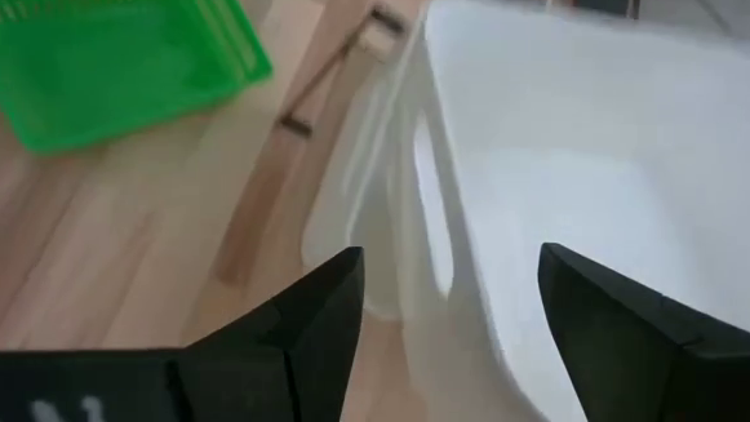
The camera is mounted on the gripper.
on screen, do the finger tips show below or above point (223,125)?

below

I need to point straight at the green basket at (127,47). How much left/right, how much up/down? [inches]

8.8 inches left and 1.9 inches up

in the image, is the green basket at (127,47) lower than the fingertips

no

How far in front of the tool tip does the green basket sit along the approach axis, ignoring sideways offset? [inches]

roughly 9.2 inches

